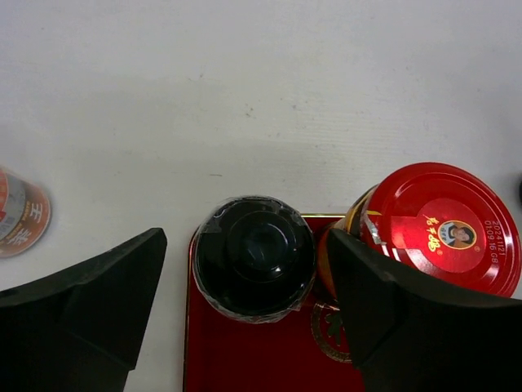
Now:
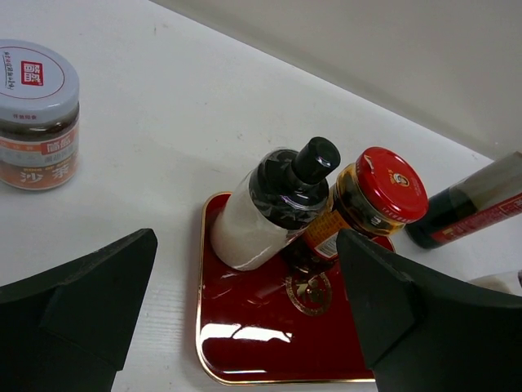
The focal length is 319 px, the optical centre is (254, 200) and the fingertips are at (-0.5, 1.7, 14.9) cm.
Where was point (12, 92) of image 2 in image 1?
out of view
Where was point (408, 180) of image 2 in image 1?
[475, 232]
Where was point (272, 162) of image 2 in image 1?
[210, 234]
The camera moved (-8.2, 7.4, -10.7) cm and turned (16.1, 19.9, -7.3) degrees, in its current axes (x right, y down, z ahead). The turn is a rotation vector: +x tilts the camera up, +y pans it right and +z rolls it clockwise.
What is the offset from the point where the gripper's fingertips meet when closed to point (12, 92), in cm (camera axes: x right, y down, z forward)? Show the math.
Same point in image 1: out of view, so can't triangulate
Estimated depth ≈ 18.6 cm
Right of the camera ≈ -14.3 cm
Down from the camera ≈ -6.4 cm
From the fingertips = (right, down, depth) − fingertips = (-14.3, -6.4, 18.6) − (-0.5, 1.7, 14.9) = (-13.8, -8.1, 3.7) cm
Would closing now pinch that exact spot? no
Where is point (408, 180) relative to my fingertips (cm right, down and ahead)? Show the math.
Same point in image 1: (475, 232)
Lens distortion: small
Corrected for the turn = (475, 232) rotated by (-16.1, -19.9, 7.3) degrees = (338, 335)
Disparity in y = 335 − 180 = 155 px
Pixels from centre = 335 − 200 = 135 px
Depth = (focal length × move down − pixels from centre × move ahead) ÷ disparity = (319 × 7.4 − 135 × (-10.7)) ÷ 155 = (2360.6 − (-1444.5)) ÷ 155 = 3805.1 ÷ 155 = 24.5 cm
Right of the camera = (x − centre x) × depth ÷ focal length = (408 − 254) × 24.5 ÷ 319 = 11.8 cm
Down from the camera = (y − centre y) × depth ÷ focal length = (180 − 200) × 24.5 ÷ 319 = -1.5 cm
From the fingertips = (right, down, depth) − fingertips = (11.8, -1.5, 24.5) − (-0.5, 1.7, 14.9) = (12.3, -3.2, 9.6) cm
Would closing now pinch that exact spot? no
